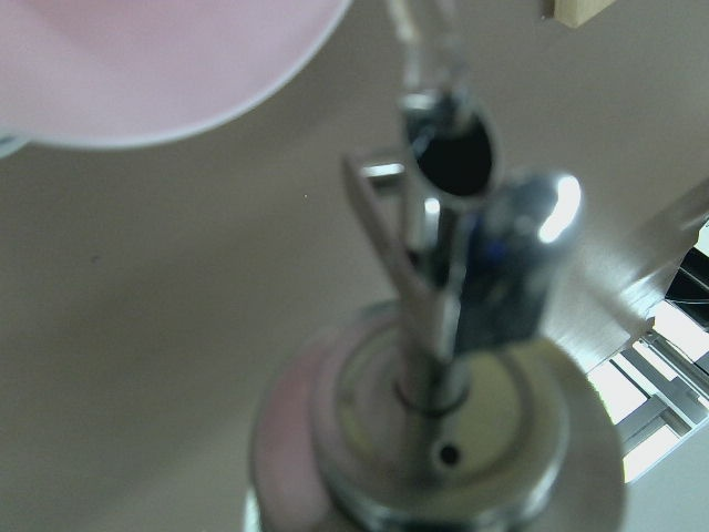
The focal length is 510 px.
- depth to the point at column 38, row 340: 25.3 centimeters.
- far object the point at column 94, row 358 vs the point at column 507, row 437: The point at column 94, row 358.
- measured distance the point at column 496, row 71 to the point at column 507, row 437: 22.9 centimeters.
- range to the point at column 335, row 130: 26.4 centimeters.
